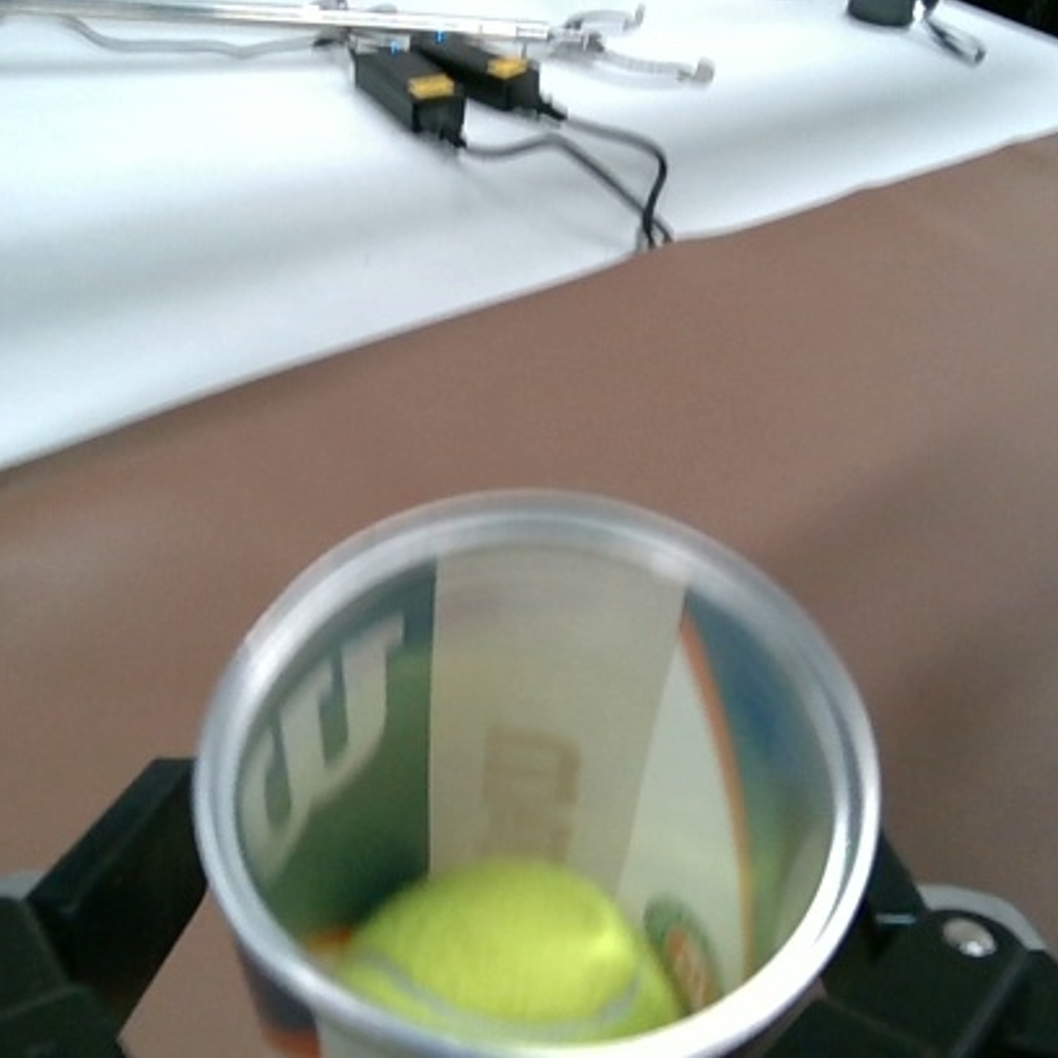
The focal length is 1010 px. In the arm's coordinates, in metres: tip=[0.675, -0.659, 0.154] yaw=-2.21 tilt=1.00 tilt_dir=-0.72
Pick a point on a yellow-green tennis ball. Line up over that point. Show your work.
Yellow-green tennis ball: at (506, 960)
Spot straight below the gripper: (502, 826)
Gap right in the picture ≈ 0.002 m
Gap up in the picture ≈ -0.022 m
Picture right, in the arm's axes = (cos(yaw), sin(yaw)) = (cos(-2.21), sin(-2.21)) = (-0.597, -0.803)
Picture up, in the arm's axes = (-sin(yaw), cos(yaw)) = (0.803, -0.597)
Move = gap right * picture right + gap up * picture up = 0.002 * (-0.597, -0.803) + (-0.022) * (0.803, -0.597) = (-0.019, 0.012) m
New position = tip + move = (0.675, -0.659) + (-0.019, 0.012) = (0.656, -0.647) m
Distance to move = sqrt((-0.019)^2 + 0.012^2) = 0.022 m
Already lined up (within 0.02 m)? 0.022 >= 0.02, so no
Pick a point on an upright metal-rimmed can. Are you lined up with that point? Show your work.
Upright metal-rimmed can: at (535, 670)
Spot straight below the gripper: (502, 826)
Gap right in the picture ≈ 0.003 m
Gap up in the picture ≈ 0.008 m
Picture right, in the arm's axes = (cos(yaw), sin(yaw)) = (cos(-2.21), sin(-2.21)) = (-0.597, -0.803)
Picture up, in the arm's axes = (-sin(yaw), cos(yaw)) = (0.803, -0.597)
Move = gap right * picture right + gap up * picture up = 0.003 * (-0.597, -0.803) + 0.008 * (0.803, -0.597) = (0.005, -0.007) m
New position = tip + move = (0.675, -0.659) + (0.005, -0.007) = (0.680, -0.666) m
Distance to move = sqrt(0.005^2 + (-0.007)^2) = 0.009 m
Lined up (within 0.02 m)? 0.009 < 0.02, so yes
